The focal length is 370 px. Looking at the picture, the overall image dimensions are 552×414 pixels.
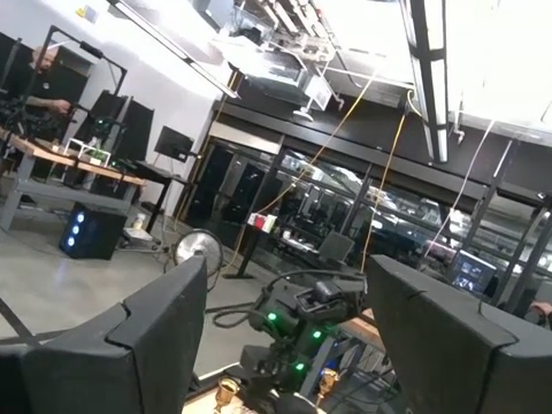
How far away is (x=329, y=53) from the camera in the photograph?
4262mm

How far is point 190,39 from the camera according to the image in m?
4.784

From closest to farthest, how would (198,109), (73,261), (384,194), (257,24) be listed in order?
(73,261) → (257,24) → (384,194) → (198,109)

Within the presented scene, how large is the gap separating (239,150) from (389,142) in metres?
2.124

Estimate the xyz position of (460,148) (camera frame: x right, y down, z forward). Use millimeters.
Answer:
(2180, -687, 4519)

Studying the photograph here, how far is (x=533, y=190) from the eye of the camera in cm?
411.8

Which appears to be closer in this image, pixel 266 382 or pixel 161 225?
pixel 266 382

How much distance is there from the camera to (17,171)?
10.454 feet

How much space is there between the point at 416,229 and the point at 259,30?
292.4 cm

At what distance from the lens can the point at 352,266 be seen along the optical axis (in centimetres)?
473.0

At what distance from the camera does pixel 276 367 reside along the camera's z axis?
61.8 centimetres

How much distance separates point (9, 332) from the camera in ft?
6.531

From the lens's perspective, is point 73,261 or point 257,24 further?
point 257,24

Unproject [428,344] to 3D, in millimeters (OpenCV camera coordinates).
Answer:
(31, 28, 77)

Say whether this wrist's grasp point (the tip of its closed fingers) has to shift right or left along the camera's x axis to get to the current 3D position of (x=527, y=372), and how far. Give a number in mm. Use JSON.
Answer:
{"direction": "right", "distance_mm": 31}

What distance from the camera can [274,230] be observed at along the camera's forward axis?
4.983 metres

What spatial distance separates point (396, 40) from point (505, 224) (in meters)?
2.281

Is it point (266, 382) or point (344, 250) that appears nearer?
point (266, 382)

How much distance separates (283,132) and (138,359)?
5.478 metres

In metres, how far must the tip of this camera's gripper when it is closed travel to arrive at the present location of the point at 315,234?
4.887

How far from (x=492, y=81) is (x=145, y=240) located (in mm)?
4051

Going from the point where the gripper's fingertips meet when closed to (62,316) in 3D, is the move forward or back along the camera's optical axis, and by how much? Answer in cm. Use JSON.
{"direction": "forward", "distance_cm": 226.6}

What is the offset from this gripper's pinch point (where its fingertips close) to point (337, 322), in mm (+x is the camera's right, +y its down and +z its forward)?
(101, 178, 532)

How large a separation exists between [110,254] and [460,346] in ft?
13.393

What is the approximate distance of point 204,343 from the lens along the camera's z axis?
9.567 feet

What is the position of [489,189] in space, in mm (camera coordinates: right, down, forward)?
(2357, -197, 4234)

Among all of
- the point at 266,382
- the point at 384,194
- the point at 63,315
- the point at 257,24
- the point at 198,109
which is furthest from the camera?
the point at 198,109
